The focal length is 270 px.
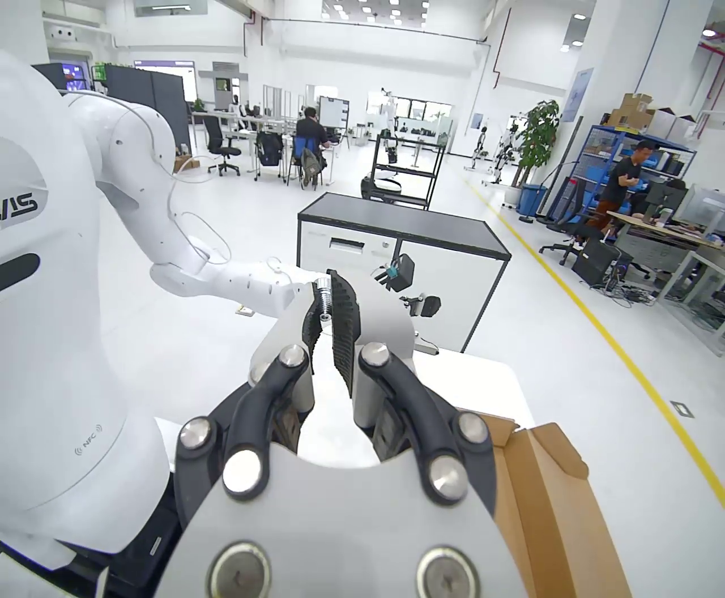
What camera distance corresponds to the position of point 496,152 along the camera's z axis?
5.95 meters

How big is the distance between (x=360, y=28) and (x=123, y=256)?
6.18 meters

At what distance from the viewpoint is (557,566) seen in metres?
0.35

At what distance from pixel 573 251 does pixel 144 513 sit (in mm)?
4432

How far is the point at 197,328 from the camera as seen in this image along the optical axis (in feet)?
5.62

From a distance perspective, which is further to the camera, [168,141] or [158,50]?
[158,50]

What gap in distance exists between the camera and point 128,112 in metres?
0.32

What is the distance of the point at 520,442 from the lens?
0.52 m

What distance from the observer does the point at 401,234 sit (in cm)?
97.5

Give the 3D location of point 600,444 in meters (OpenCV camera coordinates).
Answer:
(1.303, 0.799, 1.301)

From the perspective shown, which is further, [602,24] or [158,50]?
[158,50]

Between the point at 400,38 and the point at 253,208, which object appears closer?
the point at 253,208

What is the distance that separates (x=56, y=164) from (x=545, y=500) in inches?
30.06

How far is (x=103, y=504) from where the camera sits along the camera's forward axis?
0.32 meters

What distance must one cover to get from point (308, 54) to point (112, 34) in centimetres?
402.3

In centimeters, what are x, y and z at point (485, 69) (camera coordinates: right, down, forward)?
(280.7, -454.1, 532.2)

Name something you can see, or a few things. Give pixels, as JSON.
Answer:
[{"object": "small metal stud", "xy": [323, 298]}]

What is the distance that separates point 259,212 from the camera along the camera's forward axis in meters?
3.44
